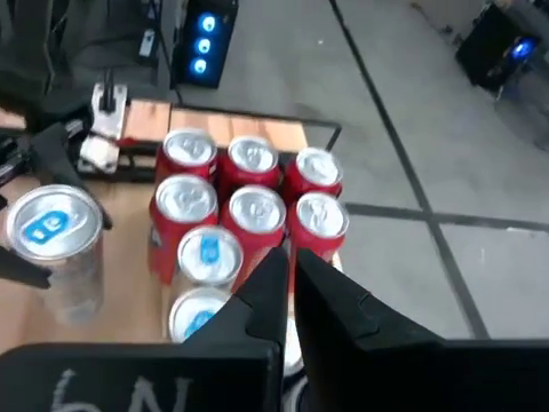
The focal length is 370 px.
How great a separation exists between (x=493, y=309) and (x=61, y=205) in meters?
1.90

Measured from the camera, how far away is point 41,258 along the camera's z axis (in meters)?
0.21

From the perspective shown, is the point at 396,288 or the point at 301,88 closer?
the point at 396,288

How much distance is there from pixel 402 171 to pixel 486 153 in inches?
31.09

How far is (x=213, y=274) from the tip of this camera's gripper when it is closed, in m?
0.19

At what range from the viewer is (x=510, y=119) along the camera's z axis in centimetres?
290.6

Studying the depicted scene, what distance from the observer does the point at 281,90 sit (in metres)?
2.25

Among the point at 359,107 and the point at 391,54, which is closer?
the point at 359,107

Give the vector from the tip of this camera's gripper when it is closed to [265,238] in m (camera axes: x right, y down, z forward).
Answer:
(-0.014, 0.011, 0.230)

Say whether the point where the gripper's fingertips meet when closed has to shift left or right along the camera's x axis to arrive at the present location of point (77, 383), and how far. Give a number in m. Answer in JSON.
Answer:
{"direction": "left", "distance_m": 0.025}

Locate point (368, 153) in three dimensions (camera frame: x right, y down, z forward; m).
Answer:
(0.529, -0.293, 2.113)

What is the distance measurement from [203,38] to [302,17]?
145.5 centimetres

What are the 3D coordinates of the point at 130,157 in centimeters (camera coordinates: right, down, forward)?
(-21.3, -7.2, 54.0)

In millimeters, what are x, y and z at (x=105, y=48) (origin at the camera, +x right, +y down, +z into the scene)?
(-847, -789, 1818)

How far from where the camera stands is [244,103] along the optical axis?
2.07m

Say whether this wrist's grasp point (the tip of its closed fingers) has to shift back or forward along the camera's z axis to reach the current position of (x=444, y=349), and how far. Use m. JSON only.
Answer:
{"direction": "back", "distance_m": 0.074}

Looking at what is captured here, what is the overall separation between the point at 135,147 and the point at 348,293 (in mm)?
535

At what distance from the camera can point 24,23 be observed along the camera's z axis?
36.2 centimetres

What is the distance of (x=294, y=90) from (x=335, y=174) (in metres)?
2.00

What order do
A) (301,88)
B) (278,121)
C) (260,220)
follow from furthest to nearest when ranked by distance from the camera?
(301,88), (278,121), (260,220)

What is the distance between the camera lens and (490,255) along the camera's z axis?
1.90m

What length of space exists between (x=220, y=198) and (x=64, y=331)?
223 millimetres

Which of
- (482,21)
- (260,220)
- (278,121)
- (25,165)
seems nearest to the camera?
(25,165)

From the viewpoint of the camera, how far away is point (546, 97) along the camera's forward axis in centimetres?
298.6

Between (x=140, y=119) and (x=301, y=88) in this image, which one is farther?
(x=301, y=88)

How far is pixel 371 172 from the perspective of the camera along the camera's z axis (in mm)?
2021

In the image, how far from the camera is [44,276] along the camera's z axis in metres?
0.21
